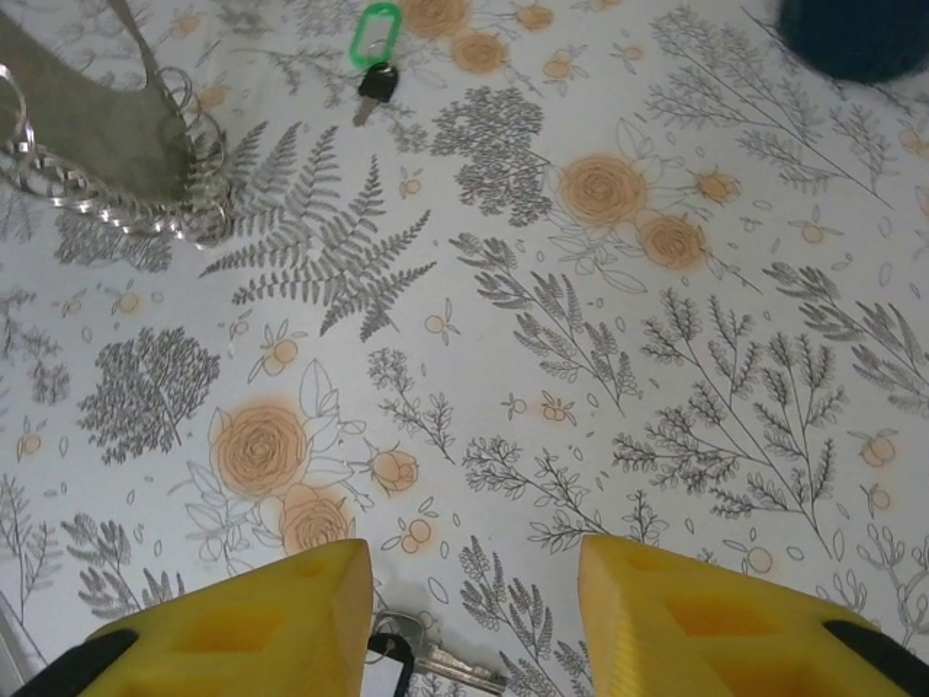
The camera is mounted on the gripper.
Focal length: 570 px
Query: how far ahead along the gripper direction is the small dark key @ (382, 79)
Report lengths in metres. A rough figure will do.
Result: 0.26 m.
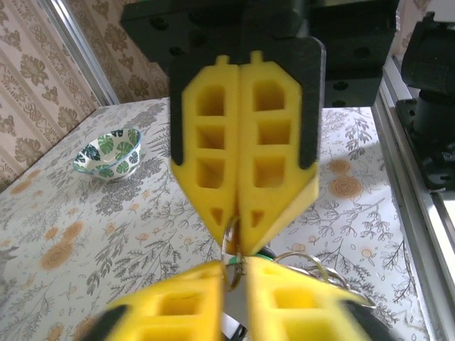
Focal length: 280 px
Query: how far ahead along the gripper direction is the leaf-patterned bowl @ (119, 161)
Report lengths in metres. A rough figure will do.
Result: 0.33 m.
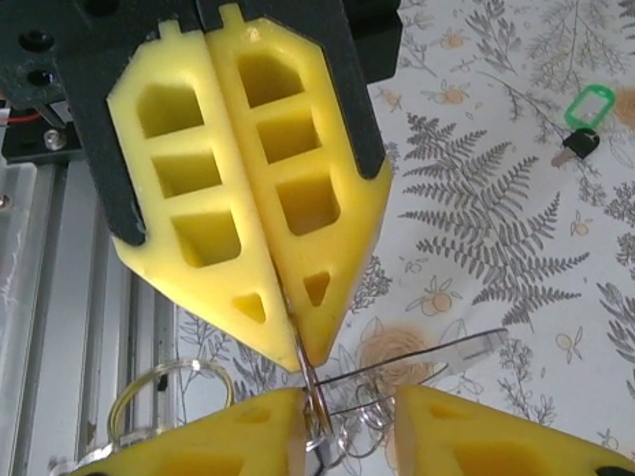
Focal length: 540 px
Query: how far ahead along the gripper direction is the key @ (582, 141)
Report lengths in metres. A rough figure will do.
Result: 0.26 m.
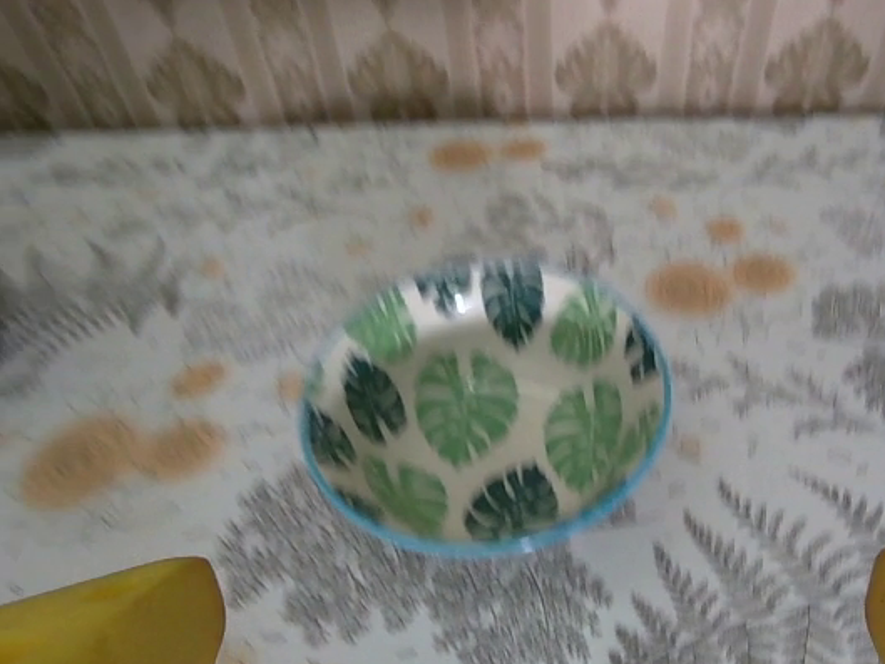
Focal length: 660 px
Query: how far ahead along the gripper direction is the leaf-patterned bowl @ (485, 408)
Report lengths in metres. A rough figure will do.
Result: 0.16 m.
